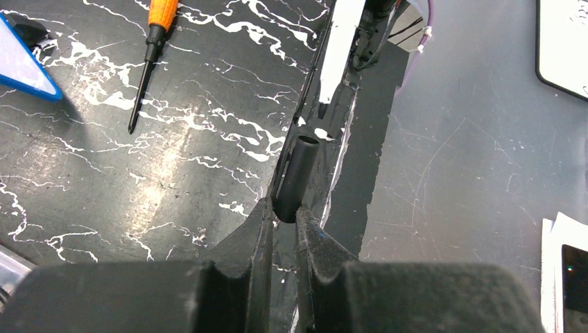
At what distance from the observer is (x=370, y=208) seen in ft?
1.207

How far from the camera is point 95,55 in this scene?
317mm

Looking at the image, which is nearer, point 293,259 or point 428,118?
point 293,259

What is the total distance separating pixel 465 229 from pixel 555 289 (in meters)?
0.165

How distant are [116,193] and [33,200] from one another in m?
0.069

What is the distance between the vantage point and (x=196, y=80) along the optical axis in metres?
0.343

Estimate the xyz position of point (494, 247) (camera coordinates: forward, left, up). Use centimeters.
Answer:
(41.1, -28.5, -10.8)

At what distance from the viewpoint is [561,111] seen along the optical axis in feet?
1.700

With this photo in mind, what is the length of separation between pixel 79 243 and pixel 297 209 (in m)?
0.248

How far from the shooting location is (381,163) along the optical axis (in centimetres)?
38.7

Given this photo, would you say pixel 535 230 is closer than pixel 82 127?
No

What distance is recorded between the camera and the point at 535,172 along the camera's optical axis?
467mm

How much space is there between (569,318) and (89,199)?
0.622 metres

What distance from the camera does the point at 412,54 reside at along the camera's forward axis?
44.5 cm

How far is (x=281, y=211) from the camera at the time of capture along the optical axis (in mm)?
137

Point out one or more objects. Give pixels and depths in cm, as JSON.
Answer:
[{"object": "orange-handled screwdriver", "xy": [148, 59], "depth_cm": 32.1}, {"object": "black cap", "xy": [298, 170], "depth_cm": 13.1}]

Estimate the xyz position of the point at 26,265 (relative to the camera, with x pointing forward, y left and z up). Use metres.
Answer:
(0.252, 0.223, -0.082)

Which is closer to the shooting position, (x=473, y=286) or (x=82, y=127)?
(x=473, y=286)
